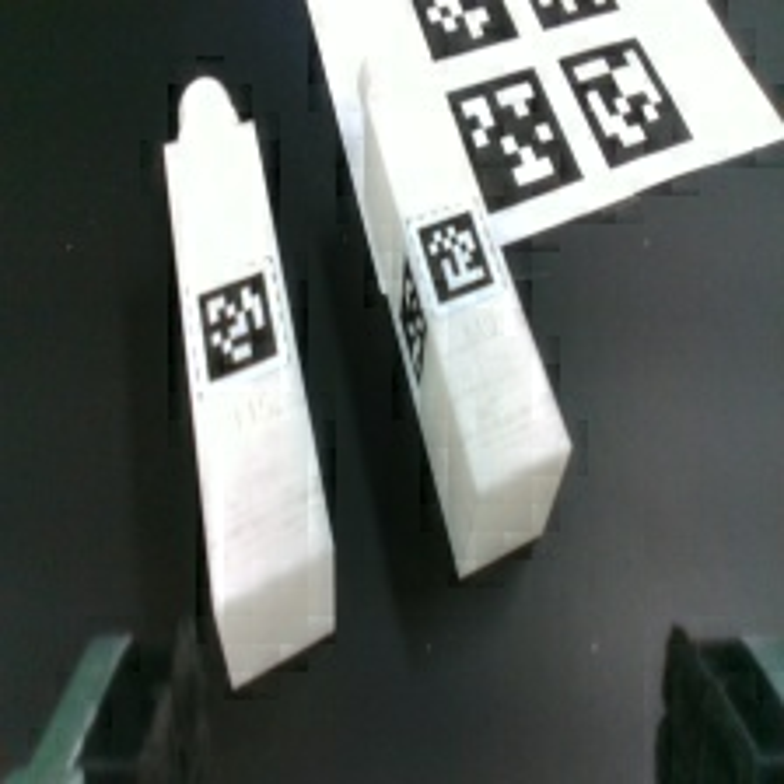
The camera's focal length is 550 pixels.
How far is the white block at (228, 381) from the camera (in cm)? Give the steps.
Physical span ≈ 3.0 cm
Edges: (189, 386), (297, 374)
Apparent span = √((297 - 189)² + (386 - 374)²) = 109 px
Distance from the camera = focal length · physical span / apparent span = 550 · 3.0 / 109 = 15.1 cm
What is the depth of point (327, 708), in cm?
15.9
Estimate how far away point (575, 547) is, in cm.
18.2
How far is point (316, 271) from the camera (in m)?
0.22
